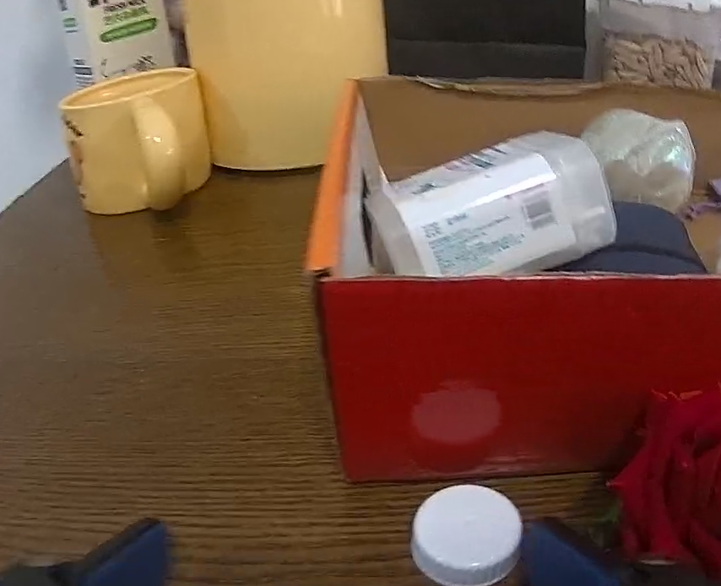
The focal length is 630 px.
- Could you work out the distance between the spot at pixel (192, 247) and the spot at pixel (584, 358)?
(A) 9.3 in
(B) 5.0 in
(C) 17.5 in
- A
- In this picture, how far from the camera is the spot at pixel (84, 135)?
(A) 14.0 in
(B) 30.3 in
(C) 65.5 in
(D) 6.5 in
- A
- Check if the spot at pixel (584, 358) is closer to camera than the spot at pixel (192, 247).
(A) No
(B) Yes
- B
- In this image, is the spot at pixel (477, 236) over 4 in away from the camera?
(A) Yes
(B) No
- A
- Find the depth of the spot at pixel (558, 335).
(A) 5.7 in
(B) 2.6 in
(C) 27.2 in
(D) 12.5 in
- A
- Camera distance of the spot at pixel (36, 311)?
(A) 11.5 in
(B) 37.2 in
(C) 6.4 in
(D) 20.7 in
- A
